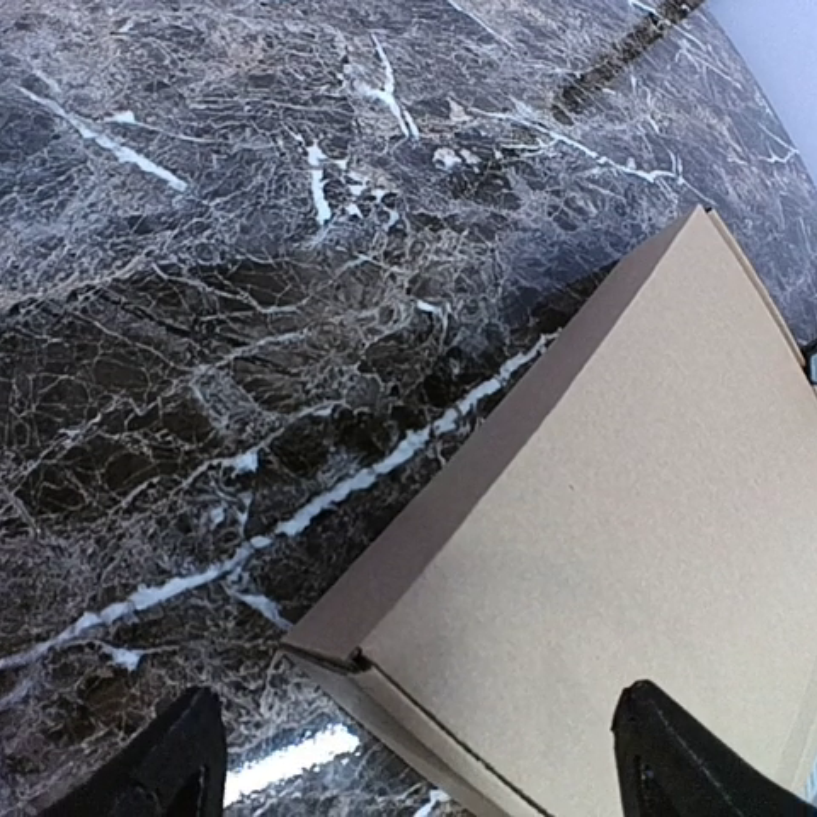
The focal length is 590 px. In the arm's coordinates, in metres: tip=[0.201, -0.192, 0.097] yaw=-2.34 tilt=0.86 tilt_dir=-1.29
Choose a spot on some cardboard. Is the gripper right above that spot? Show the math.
Cardboard: pixel (651, 518)
Spot straight below the gripper: (358, 694)
Gap right in the picture ≈ 0.096 m
Gap up in the picture ≈ 0.042 m
Picture right, in the arm's axes = (cos(yaw), sin(yaw)) = (cos(-2.34), sin(-2.34)) = (-0.696, -0.718)
Picture up, in the arm's axes = (-sin(yaw), cos(yaw)) = (0.718, -0.696)
Move = gap right × picture right + gap up × picture up = 0.096 × (-0.696, -0.718) + 0.042 × (0.718, -0.696) = (-0.037, -0.098) m
New position = tip + move = (0.201, -0.192) + (-0.037, -0.098) = (0.164, -0.290) m
Distance to move = √((-0.037)² + (-0.098)²) = 0.105 m
Lined up (within 0.02 m)? 0.105 ≥ 0.02, so no
